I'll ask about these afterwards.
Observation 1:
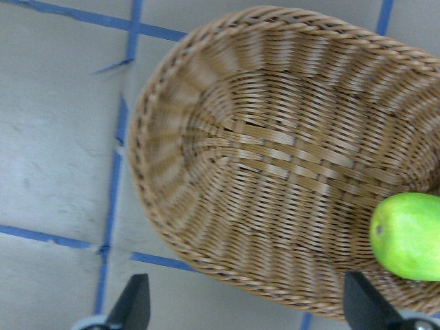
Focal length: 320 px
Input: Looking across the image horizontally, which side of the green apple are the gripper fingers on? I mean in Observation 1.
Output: Left.
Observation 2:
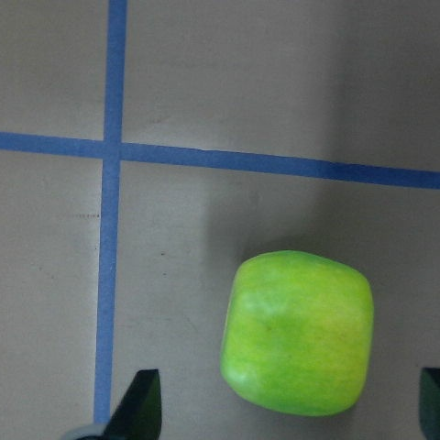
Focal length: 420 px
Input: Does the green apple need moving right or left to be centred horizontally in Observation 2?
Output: Left.
